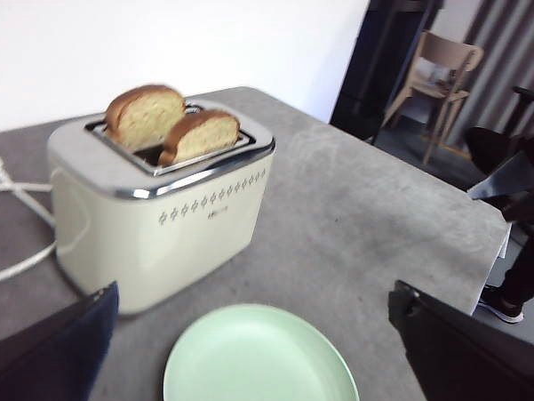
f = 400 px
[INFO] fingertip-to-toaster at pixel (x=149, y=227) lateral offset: left: 10.2 cm
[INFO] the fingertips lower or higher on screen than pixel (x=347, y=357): higher
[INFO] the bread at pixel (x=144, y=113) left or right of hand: left
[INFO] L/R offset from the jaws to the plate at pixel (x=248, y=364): left: 0.8 cm
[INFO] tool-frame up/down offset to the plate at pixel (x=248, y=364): down: 23.9 cm
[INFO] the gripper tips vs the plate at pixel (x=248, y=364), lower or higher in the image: higher
